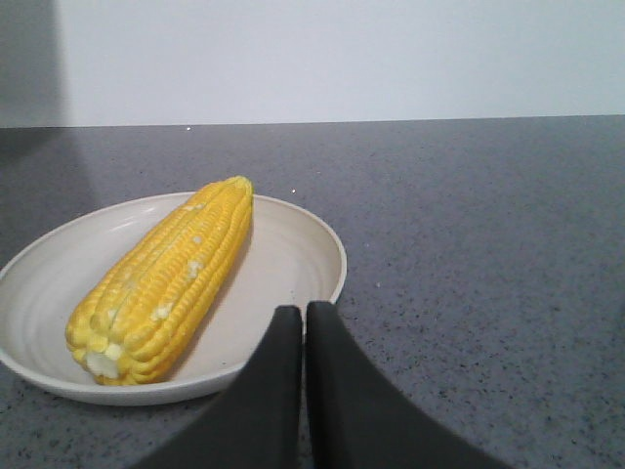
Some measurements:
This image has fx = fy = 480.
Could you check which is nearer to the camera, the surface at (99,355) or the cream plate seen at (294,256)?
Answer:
The surface at (99,355)
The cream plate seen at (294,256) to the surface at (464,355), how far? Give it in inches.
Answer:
About 4.6 in
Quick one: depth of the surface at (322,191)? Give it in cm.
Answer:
About 41.7 cm
